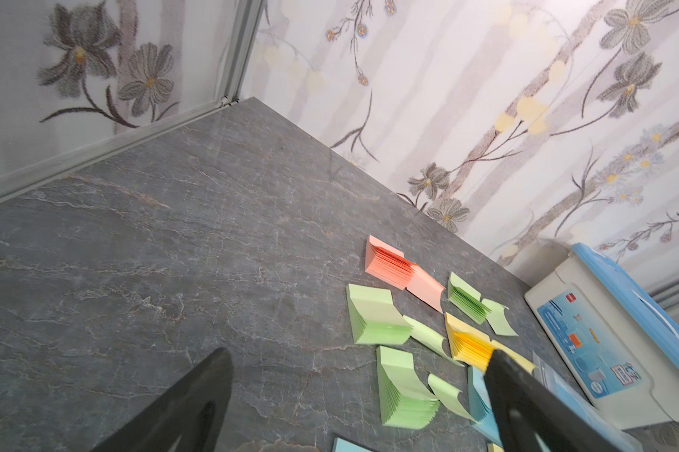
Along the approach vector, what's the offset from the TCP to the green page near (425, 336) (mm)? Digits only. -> 212
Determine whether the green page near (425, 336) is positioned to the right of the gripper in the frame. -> Yes
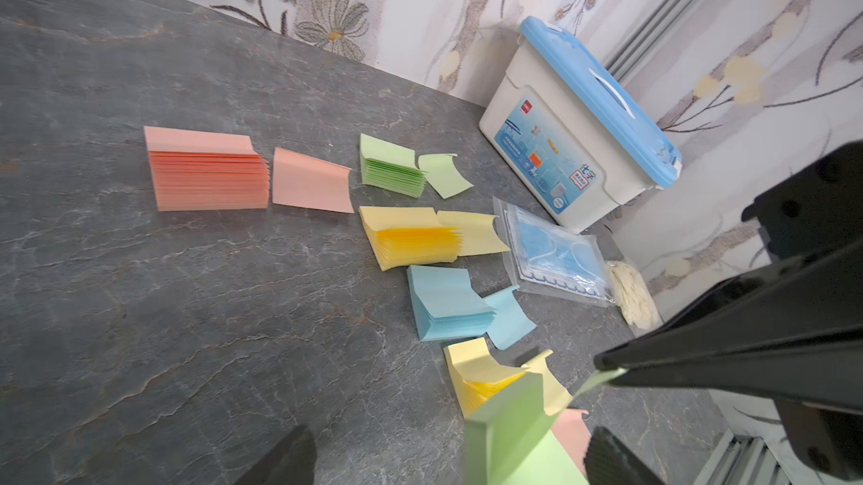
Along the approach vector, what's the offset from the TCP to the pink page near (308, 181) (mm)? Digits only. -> 267
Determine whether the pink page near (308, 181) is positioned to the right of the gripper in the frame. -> No
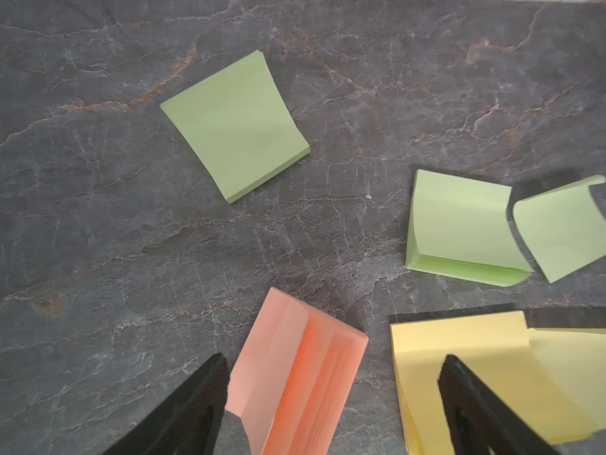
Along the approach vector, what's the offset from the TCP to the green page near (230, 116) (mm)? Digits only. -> 137
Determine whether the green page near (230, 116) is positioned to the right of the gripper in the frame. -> No
